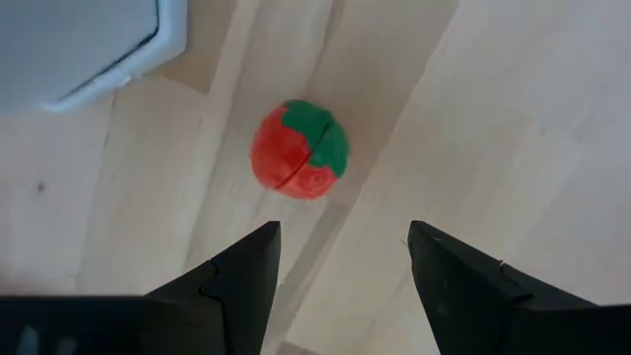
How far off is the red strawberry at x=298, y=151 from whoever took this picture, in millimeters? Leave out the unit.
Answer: 122
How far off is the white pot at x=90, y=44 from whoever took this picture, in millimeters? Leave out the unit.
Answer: 106
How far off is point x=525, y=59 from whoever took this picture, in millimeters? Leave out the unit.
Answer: 143
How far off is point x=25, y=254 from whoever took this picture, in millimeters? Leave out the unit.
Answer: 187
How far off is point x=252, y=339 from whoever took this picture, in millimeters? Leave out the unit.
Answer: 77
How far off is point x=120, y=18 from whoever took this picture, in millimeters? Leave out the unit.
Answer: 104
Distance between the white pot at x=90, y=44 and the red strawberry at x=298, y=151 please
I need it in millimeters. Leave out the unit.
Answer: 79
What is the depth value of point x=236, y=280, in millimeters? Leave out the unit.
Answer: 66
